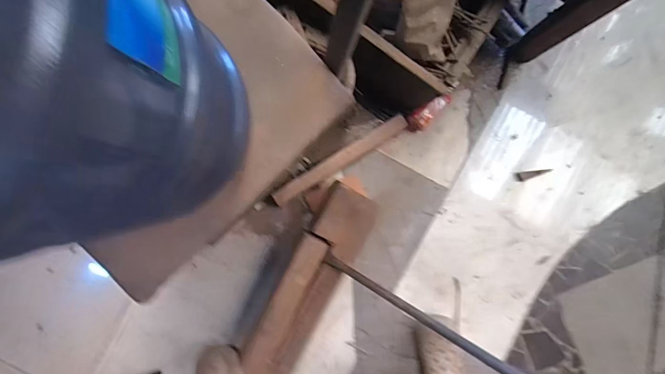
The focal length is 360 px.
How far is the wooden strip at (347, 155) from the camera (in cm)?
91.9
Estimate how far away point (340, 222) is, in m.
0.831
